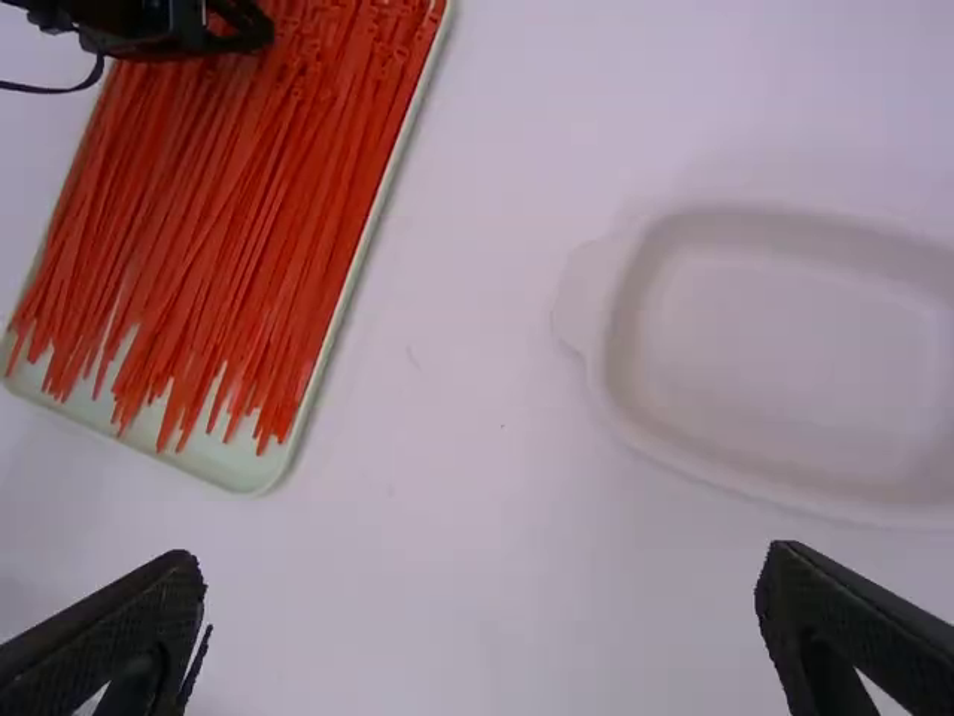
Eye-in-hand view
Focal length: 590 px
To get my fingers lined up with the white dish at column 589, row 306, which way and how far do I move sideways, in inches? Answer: Estimate: 2.2 in right.
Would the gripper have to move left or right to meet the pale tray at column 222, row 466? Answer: Left for the pale tray at column 222, row 466.
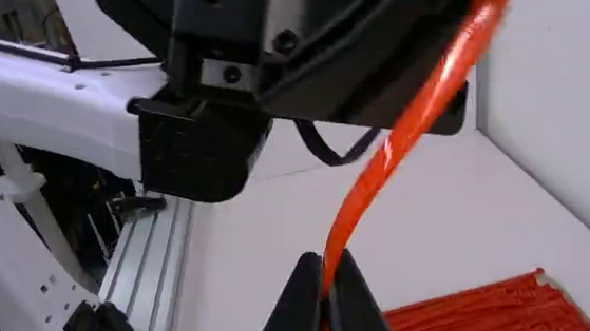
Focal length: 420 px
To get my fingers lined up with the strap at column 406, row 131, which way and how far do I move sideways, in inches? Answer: Estimate: 0.5 in right.
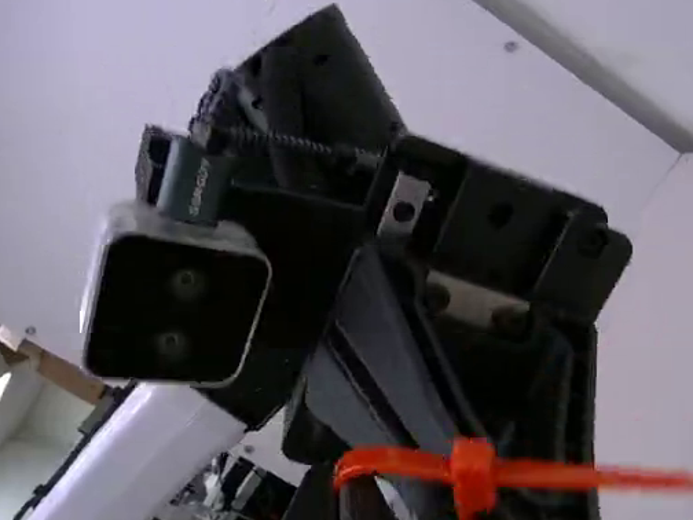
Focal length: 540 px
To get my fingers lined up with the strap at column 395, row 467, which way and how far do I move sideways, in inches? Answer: Estimate: 0.4 in right.
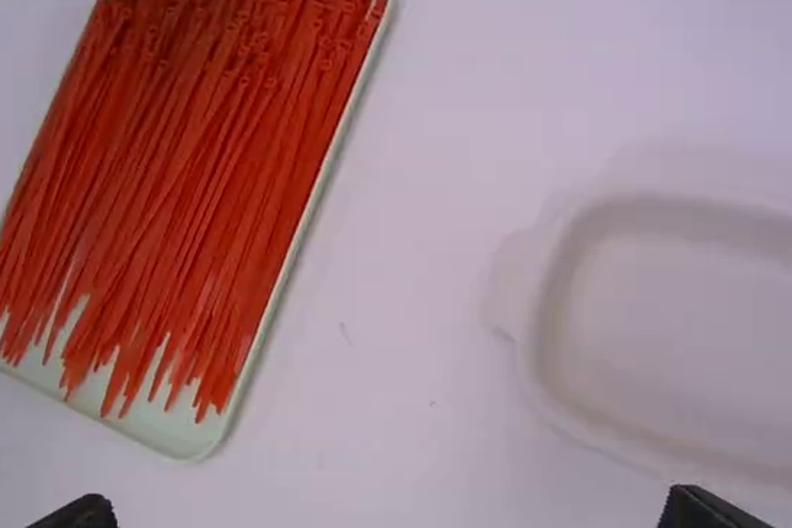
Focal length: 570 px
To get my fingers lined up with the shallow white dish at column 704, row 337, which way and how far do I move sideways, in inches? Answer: Estimate: 6.9 in right.
